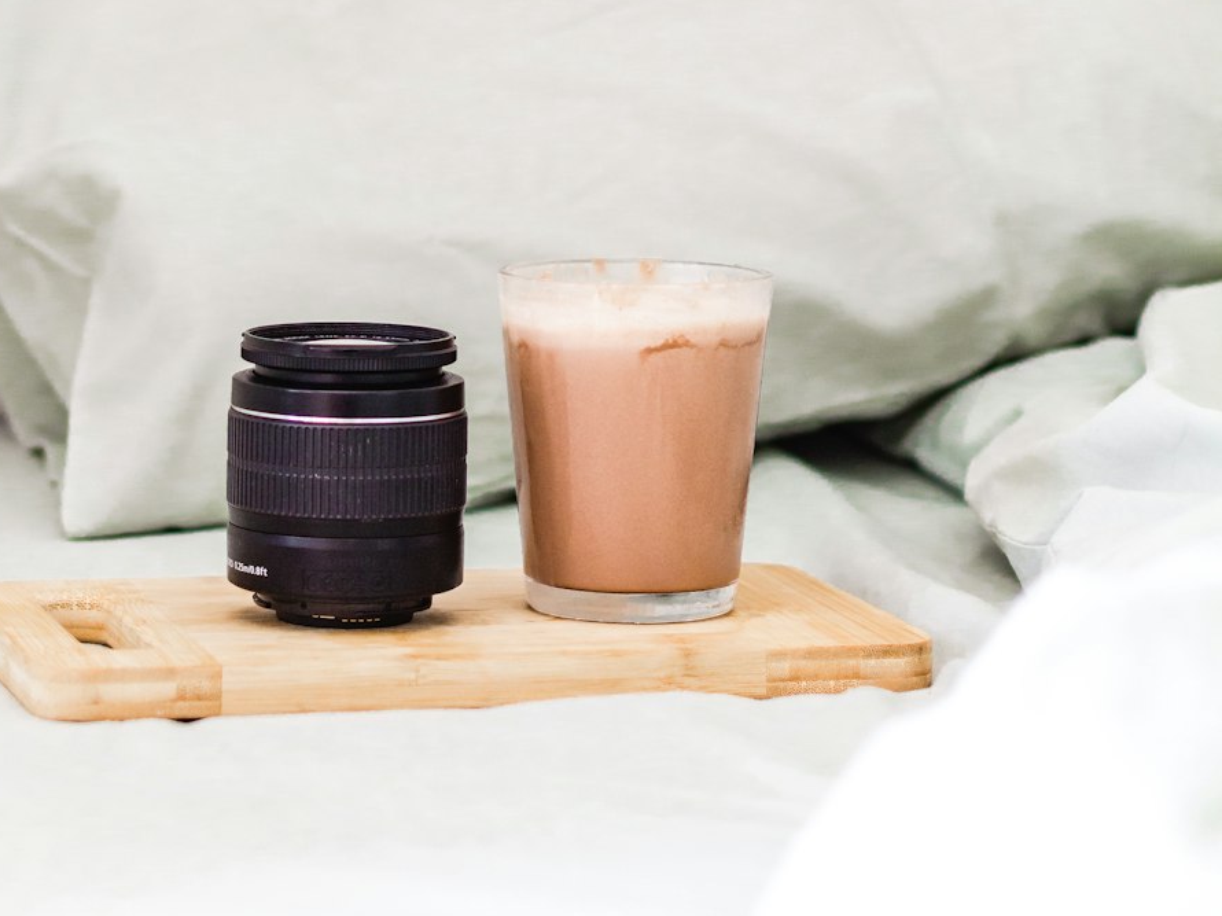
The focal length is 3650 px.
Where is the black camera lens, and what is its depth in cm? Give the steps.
Pixel: (346, 471)
Edge pixels: (342, 625), (352, 324)
Size in pixels = √((352 − 342)² + (625 − 324)²) = 301 px
Real size ≈ 8.6 cm
Distance from the camera = focal length × real size / size in pixels = 3650 × 8.6 / 301 = 104.3 cm
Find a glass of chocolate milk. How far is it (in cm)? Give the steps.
Pixel: (632, 429)
Edge pixels: (632, 260), (632, 615)
Size in pixels = 615 − 260 = 355 px
Real size ≈ 10.3 cm
Distance from the camera = focal length × real size / size in pixels = 3650 × 10.3 / 355 = 105.9 cm
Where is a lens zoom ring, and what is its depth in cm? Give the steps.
Pixel: (346, 467)
Edge pixels: (229, 467), (464, 470)
Size in pixels = √((464 − 229)² + (470 − 467)²) = 235 px
Real size ≈ 6.7 cm
Distance from the camera = focal length × real size / size in pixels = 3650 × 6.7 / 235 = 104.1 cm
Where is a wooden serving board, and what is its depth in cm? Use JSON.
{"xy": [413, 658], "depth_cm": 100.8}
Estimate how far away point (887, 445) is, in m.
1.274
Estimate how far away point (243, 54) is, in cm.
125.9
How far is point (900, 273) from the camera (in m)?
1.223
